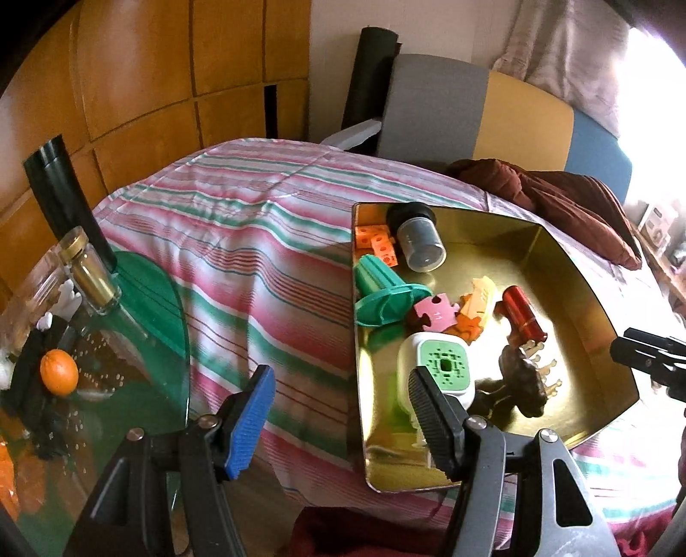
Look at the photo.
Estimate the distance between the camera and the point at (564, 316). 0.241 metres
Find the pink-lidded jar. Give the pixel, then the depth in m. not visible
is the brown cloth further away than 0.28 metres from cam
Reply YES or NO. YES
When you look at this picture and think about how far things are from the camera, which would you say is nearer, the red tube or the point at (494, 417)? the point at (494, 417)
